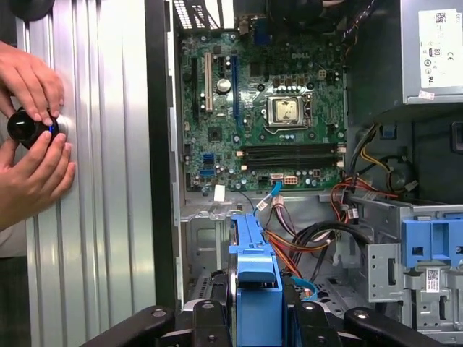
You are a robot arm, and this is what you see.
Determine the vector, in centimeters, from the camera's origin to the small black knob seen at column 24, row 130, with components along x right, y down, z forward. [-30.5, -6.9, 41.8]
